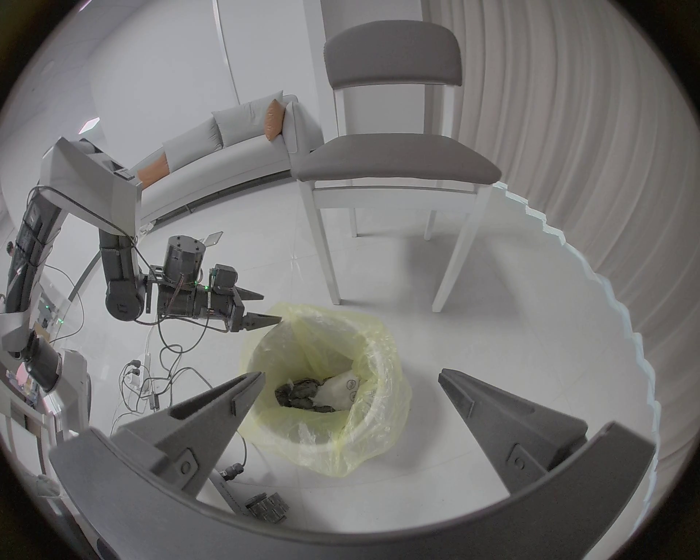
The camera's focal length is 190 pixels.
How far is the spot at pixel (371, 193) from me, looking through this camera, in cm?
33.0
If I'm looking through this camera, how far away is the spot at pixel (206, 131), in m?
1.290
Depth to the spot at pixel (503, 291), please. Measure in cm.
57.9
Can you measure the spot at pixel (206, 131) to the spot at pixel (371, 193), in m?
2.193
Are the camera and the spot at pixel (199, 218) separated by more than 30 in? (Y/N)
Y.
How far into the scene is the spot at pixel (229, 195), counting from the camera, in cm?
155.2
